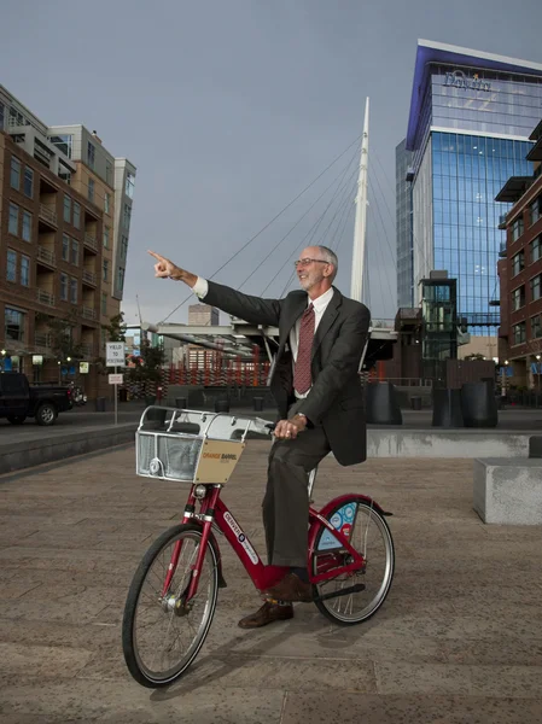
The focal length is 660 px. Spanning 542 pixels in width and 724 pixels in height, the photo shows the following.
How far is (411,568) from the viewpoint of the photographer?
457cm

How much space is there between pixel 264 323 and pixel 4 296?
39193 millimetres

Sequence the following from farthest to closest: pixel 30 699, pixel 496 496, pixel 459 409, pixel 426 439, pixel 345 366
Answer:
pixel 459 409
pixel 426 439
pixel 496 496
pixel 345 366
pixel 30 699

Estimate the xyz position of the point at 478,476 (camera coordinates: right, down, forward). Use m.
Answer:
(2.05, 1.13, 6.47)

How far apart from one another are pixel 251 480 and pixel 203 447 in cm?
678

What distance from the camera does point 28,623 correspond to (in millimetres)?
3418

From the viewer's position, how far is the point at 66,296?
162ft

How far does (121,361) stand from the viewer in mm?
20875

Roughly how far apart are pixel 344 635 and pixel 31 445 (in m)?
8.48

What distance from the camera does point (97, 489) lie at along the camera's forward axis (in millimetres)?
8266

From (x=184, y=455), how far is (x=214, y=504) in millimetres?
317

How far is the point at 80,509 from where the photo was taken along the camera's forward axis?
22.2 ft

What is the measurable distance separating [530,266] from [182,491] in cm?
5126

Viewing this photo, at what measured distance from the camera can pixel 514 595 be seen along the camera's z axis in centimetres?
393

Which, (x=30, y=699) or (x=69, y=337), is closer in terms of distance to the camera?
(x=30, y=699)

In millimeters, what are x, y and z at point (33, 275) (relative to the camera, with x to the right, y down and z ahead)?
(-15717, -5704, 43375)

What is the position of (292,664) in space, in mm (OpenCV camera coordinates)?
(95, 1324, 2873)

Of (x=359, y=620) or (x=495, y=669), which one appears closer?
(x=495, y=669)

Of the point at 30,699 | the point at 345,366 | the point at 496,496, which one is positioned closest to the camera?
the point at 30,699

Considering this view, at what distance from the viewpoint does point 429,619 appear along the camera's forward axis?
353cm

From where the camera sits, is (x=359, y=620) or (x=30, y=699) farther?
(x=359, y=620)

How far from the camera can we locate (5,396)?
786 inches

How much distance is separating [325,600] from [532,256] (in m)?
54.8
